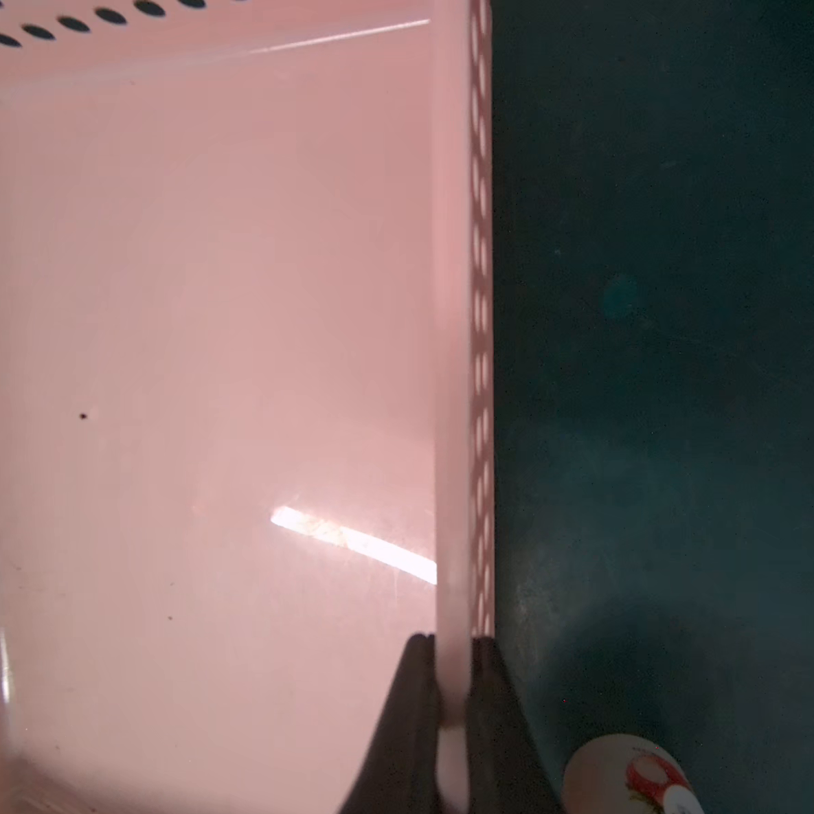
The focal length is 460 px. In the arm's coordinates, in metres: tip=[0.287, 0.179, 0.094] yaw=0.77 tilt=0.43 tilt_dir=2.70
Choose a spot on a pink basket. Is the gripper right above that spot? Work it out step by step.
Pink basket: pixel (132, 227)
Going straight down, the gripper lands at: (477, 532)
Offset right in the image ≈ -0.130 m
Offset up in the image ≈ 0.106 m
Image right, in the arm's axes = (cos(yaw), sin(yaw)) = (cos(0.77), sin(0.77)) = (0.718, 0.696)
Image up, in the arm's axes = (-sin(yaw), cos(yaw)) = (-0.696, 0.718)
Move = offset right · image right + offset up · image up = -0.130 · (0.718, 0.696) + 0.106 · (-0.696, 0.718) = (-0.167, -0.014) m
Goal = tip + move = (0.287, 0.179) + (-0.167, -0.014) = (0.120, 0.165) m
Length of the move = √((-0.167)² + (-0.014)²) = 0.168 m
Lined up (within 0.02 m)? 0.168 ≥ 0.02, so no
